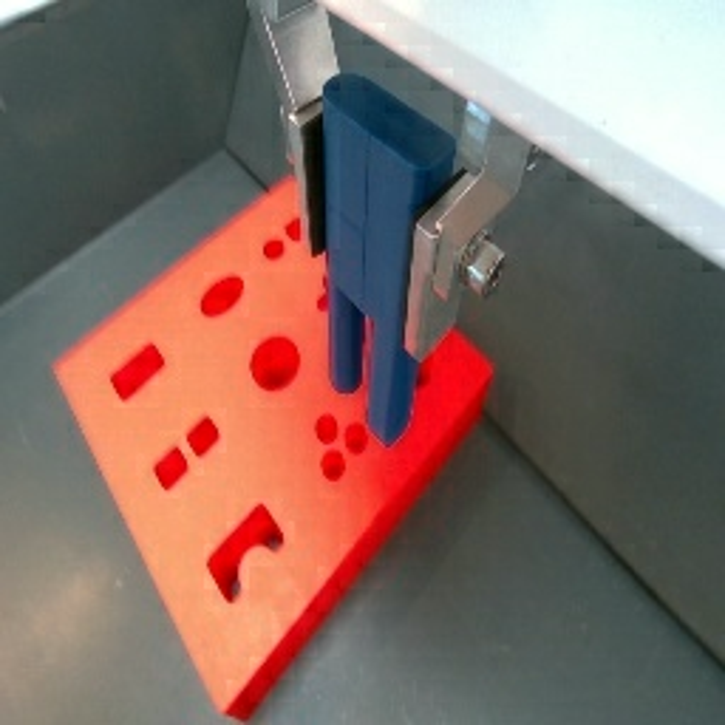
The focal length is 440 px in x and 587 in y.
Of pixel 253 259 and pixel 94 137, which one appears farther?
pixel 94 137

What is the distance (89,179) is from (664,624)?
553mm

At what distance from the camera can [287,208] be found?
392 millimetres

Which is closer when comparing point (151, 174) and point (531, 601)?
point (531, 601)

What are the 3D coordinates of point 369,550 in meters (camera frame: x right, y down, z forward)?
(0.010, 0.094, 0.292)

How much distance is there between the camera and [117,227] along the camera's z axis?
18.25 inches

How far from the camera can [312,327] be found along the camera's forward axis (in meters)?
0.331

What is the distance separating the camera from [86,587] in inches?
12.02

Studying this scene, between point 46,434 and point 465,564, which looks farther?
point 46,434

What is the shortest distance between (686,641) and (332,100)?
0.325 meters

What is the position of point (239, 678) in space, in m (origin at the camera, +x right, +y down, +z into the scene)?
(-0.061, 0.126, 0.232)

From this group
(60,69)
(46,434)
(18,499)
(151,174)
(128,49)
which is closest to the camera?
(18,499)

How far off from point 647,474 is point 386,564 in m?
0.174

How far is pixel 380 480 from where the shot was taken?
27.7 centimetres

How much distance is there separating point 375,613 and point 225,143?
41.8cm

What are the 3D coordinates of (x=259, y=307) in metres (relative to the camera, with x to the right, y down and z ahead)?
(-0.074, -0.032, 0.343)

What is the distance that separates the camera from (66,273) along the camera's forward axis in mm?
438

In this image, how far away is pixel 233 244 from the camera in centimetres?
37.4

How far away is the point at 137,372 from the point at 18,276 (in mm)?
194

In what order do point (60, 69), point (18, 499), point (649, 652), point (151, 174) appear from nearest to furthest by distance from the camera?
point (649, 652) → point (18, 499) → point (60, 69) → point (151, 174)

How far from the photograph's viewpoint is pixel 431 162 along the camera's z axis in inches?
4.03

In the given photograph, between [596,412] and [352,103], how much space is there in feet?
0.845

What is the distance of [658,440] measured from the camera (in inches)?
10.87
